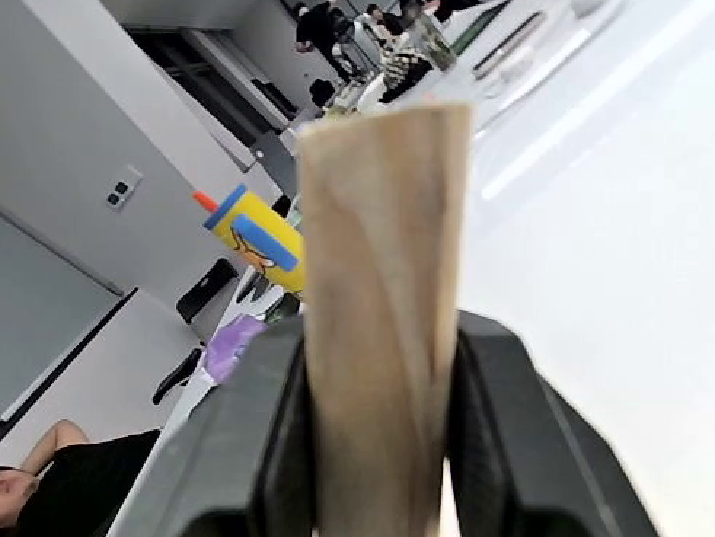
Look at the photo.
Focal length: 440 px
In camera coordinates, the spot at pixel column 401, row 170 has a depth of 6.5 cm.
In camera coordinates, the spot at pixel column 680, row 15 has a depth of 46.2 cm.
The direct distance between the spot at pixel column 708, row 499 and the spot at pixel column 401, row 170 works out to 18.9 cm.
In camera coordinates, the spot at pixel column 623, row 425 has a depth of 20.4 cm.
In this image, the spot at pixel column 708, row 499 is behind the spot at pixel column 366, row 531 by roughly 8.6 cm.
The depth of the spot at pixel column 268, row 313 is 87.5 cm.
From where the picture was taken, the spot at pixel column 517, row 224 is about 40.9 cm away.
